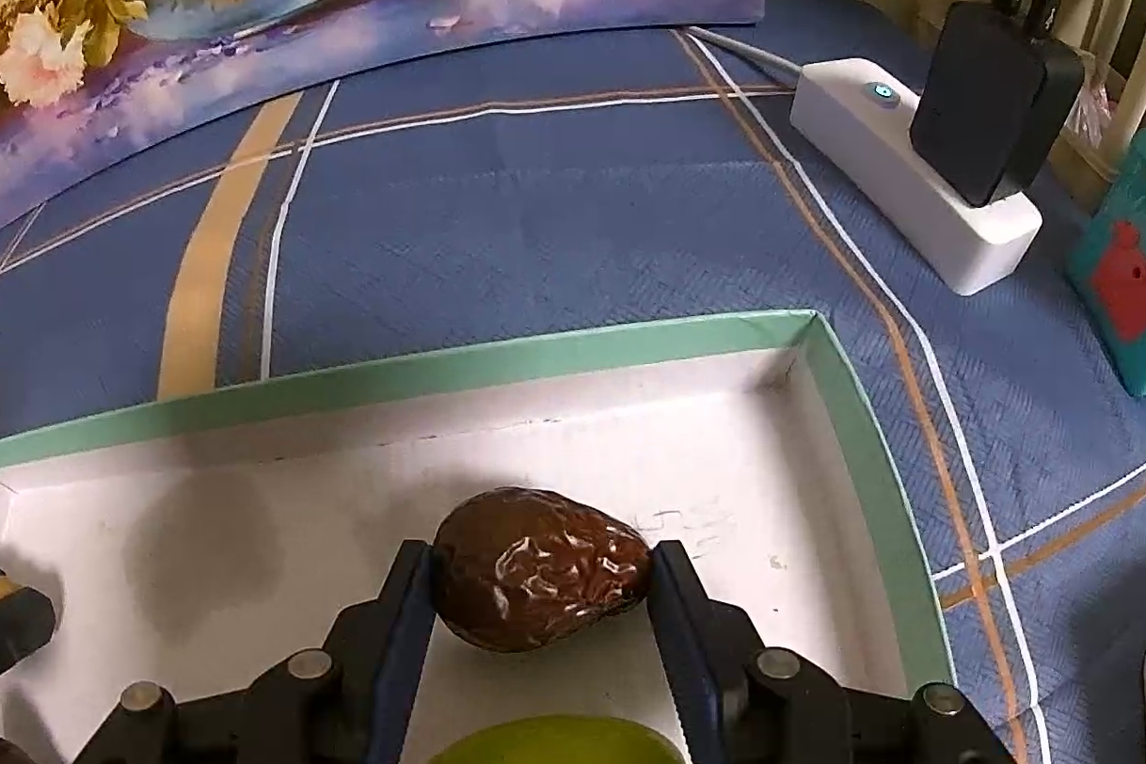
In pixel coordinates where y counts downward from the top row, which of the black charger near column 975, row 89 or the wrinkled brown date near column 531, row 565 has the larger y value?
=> the wrinkled brown date
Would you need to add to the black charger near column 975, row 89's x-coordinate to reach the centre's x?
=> no
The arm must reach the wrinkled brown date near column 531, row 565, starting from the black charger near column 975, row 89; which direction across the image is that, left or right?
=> left
